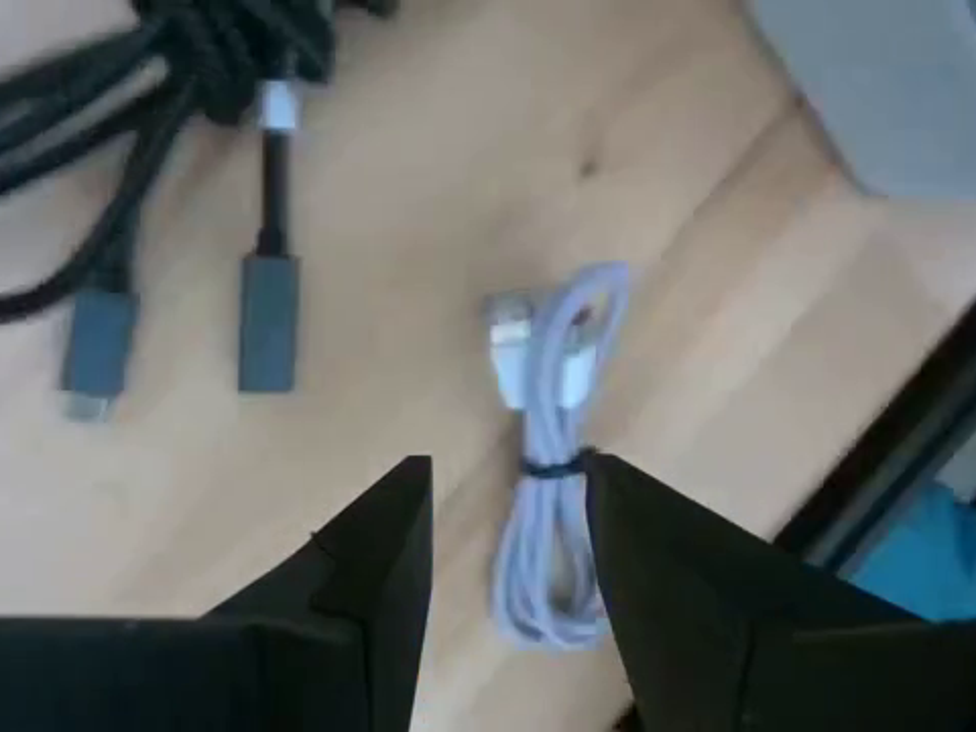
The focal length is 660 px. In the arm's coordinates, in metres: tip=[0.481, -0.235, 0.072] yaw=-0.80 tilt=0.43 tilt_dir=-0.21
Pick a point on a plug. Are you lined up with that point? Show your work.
Plug: pixel (104, 308)
Going straight down, the gripper lands at: (379, 413)
Error right in the picture ≈ -0.066 m
Error up in the picture ≈ 0.029 m
Picture right, in the arm's axes = (cos(yaw), sin(yaw)) = (cos(-0.80), sin(-0.80)) = (0.697, -0.717)
Picture up, in the arm's axes = (-sin(yaw), cos(yaw)) = (0.717, 0.697)
Move = error right × picture right + error up × picture up = -0.066 × (0.697, -0.717) + 0.029 × (0.717, 0.697) = (-0.025, 0.068) m
Goal = tip + move = (0.481, -0.235) + (-0.025, 0.068) = (0.456, -0.167) m
Length of the move = √((-0.025)² + 0.068²) = 0.072 m
Lined up (within 0.02 m)? 0.072 ≥ 0.02, so no
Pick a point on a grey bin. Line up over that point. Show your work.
Grey bin: pixel (942, 80)
Going straight down, the gripper lands at: (379, 413)
Error right in the picture ≈ 0.106 m
Error up in the picture ≈ 0.078 m
Picture right, in the arm's axes = (cos(yaw), sin(yaw)) = (cos(-0.80), sin(-0.80)) = (0.697, -0.717)
Picture up, in the arm's axes = (-sin(yaw), cos(yaw)) = (0.717, 0.697)
Move = error right × picture right + error up × picture up = 0.106 × (0.697, -0.717) + 0.078 × (0.717, 0.697) = (0.130, -0.022) m
Goal = tip + move = (0.481, -0.235) + (0.130, -0.022) = (0.611, -0.257) m
Length of the move = √(0.130² + (-0.022)²) = 0.132 m
Lined up already (within 0.02 m)? 0.132 ≥ 0.02, so no
